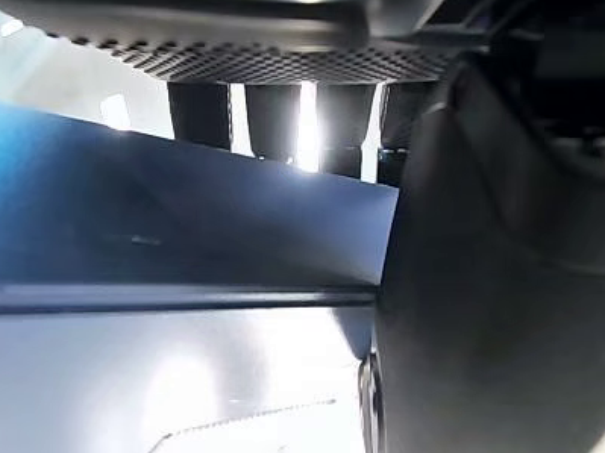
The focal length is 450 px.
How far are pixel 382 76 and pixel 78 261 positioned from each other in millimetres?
63

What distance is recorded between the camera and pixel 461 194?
1.98 inches

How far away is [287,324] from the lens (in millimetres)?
74

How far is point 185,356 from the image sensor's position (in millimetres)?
72

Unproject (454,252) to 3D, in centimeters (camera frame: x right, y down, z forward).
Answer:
(1.8, 0.3, 5.3)

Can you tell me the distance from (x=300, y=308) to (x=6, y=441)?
0.051 metres

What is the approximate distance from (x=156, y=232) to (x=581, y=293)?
0.059 m

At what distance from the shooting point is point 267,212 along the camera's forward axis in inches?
3.46

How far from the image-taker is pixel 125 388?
0.072 meters

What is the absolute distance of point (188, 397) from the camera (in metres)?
0.079

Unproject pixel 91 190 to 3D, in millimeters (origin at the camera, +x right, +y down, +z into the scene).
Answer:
(-35, -6, 75)

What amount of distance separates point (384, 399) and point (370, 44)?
55 millimetres

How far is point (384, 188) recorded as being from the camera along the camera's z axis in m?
0.110

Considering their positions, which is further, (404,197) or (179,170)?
(179,170)

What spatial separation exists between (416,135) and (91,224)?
0.050 m

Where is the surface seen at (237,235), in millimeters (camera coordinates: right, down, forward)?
(-11, 1, 79)

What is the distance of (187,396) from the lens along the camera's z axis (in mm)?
78

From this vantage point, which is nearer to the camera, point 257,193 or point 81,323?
point 81,323

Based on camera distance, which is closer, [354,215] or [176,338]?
[176,338]

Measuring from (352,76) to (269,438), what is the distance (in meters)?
0.077

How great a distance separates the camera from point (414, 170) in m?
0.058
